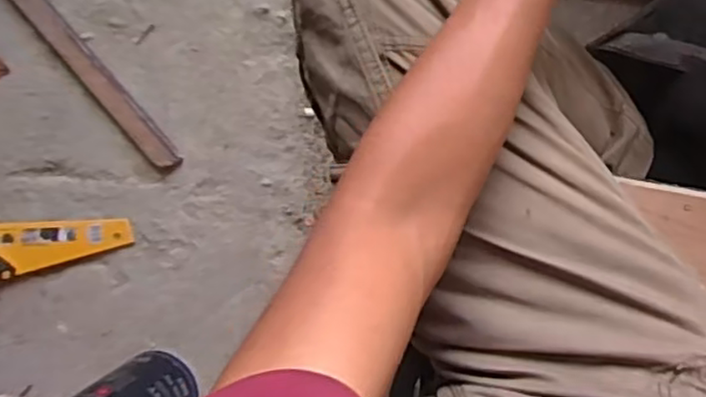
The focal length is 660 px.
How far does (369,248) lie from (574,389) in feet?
0.582

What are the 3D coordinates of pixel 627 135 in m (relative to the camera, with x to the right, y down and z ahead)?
(0.246, -0.055, 0.554)

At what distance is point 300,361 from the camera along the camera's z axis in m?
0.292

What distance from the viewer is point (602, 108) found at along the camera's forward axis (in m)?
0.546

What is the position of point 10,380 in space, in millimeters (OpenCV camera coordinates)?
(-422, 225, 995)

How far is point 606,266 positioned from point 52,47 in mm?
716

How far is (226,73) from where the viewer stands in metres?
0.822

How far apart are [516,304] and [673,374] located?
11.0 centimetres

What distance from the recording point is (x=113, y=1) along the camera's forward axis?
2.721ft

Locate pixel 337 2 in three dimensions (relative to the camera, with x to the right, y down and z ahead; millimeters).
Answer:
(-8, -129, 434)

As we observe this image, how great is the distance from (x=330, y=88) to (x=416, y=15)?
7.7 centimetres

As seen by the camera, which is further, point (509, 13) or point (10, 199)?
point (10, 199)

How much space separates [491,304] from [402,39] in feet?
0.613

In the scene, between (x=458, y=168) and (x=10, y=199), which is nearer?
(x=458, y=168)

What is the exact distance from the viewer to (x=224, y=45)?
2.643 ft

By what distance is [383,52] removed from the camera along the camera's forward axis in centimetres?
43.8

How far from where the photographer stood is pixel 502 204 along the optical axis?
1.434 ft

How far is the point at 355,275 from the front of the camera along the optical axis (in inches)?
12.48

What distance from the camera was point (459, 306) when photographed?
1.480ft

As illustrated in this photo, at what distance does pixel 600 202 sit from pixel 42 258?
2.438ft
